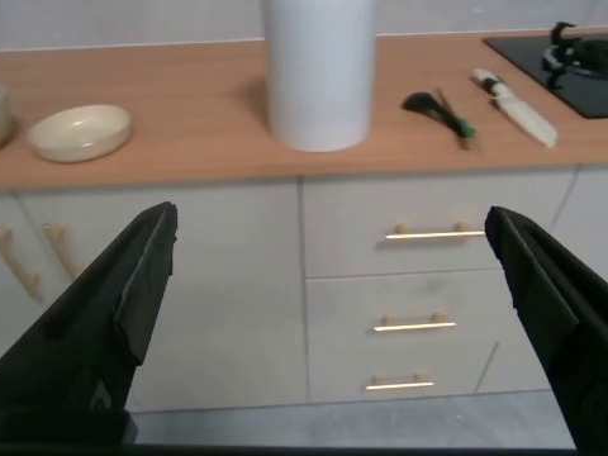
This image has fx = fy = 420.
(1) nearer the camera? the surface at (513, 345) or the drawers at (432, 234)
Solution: drawers at (432, 234)
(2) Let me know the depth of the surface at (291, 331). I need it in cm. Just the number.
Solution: 73.3
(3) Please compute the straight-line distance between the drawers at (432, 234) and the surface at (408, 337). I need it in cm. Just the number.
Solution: 26.3
